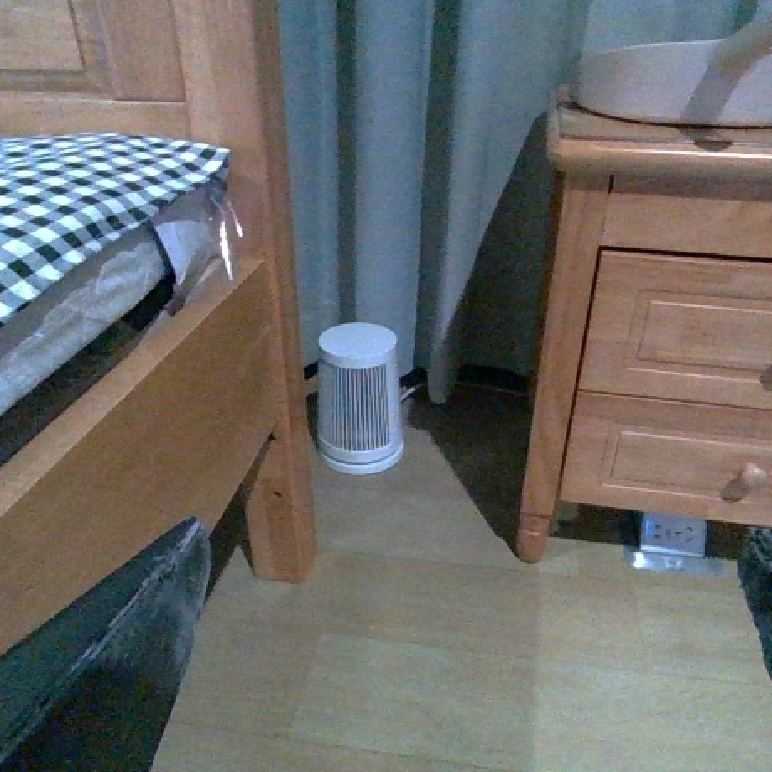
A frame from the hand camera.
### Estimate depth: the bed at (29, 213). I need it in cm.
~32.4 cm

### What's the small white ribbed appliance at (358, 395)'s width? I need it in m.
~0.121 m

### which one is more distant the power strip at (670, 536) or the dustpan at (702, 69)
The power strip

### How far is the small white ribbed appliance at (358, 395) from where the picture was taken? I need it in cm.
~94.1 cm

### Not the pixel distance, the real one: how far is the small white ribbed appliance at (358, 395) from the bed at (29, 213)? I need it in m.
~0.632 m

